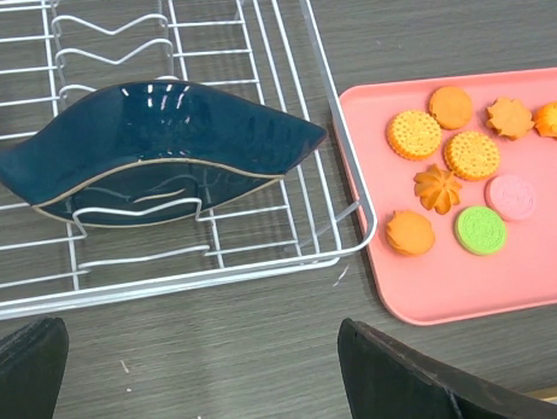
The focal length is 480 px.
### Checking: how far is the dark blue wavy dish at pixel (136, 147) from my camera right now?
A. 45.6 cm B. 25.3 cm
B. 25.3 cm

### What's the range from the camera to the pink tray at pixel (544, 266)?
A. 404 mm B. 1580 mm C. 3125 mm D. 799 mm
A. 404 mm

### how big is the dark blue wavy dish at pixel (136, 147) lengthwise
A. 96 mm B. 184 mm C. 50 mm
B. 184 mm

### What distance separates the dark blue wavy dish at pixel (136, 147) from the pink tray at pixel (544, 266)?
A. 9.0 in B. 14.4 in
B. 14.4 in

